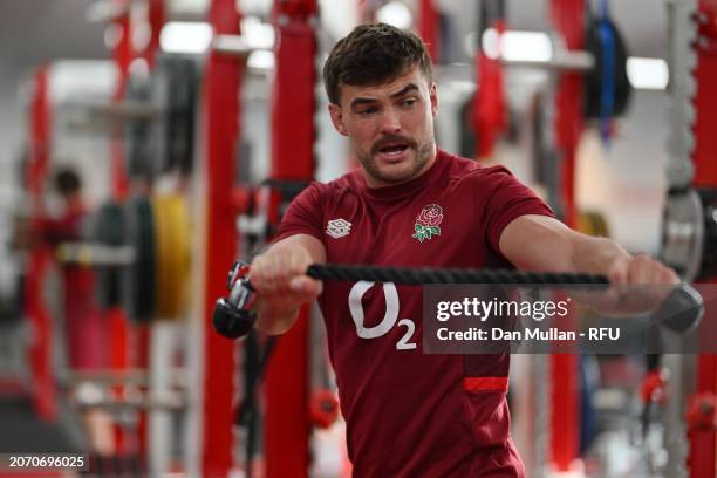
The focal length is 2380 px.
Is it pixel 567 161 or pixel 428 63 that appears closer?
pixel 428 63

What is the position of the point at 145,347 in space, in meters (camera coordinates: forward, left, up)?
(13.35, 1.19, -0.61)

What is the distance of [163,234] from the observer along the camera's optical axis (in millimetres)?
10102

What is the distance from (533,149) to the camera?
1052 centimetres

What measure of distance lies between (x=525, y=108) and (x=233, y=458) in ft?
10.0

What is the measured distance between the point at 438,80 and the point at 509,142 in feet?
4.87

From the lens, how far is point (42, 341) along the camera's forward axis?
64.5 ft

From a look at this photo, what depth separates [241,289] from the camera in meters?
3.84

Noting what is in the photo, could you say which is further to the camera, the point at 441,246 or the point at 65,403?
the point at 65,403

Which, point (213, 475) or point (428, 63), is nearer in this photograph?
point (428, 63)

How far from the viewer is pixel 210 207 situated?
8.25m

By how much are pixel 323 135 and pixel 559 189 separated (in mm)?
4665

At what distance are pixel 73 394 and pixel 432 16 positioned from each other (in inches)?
183

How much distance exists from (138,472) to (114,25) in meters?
4.34

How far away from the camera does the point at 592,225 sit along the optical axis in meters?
8.99

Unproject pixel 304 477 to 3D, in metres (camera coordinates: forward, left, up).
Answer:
(5.98, 0.14, -0.60)

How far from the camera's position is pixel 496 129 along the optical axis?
31.3ft

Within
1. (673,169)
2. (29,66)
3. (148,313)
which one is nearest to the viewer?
(673,169)

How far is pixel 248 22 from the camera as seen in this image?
916 centimetres

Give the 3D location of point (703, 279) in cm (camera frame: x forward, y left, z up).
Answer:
(572, -83, -10)

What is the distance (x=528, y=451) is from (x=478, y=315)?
5716mm

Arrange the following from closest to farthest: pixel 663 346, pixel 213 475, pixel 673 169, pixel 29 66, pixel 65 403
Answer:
pixel 663 346
pixel 673 169
pixel 213 475
pixel 65 403
pixel 29 66

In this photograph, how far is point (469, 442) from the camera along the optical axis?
3.83m
